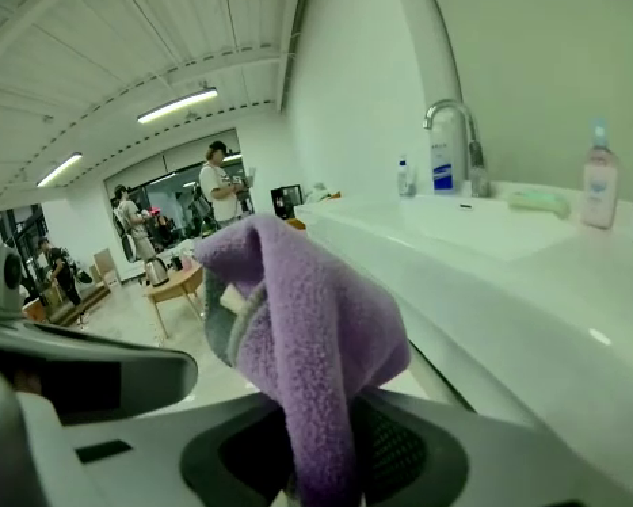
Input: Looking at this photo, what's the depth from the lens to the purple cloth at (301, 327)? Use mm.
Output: The purple cloth at (301, 327) sits about 68mm away.
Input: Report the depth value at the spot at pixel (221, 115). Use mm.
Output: Approximately 3648mm.
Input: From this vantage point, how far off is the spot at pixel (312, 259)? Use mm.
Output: The depth is 81mm.
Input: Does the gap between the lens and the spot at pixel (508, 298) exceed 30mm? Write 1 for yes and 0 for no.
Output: 1
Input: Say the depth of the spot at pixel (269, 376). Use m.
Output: I'd estimate 0.075m.
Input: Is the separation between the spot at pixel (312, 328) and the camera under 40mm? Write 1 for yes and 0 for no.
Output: 0
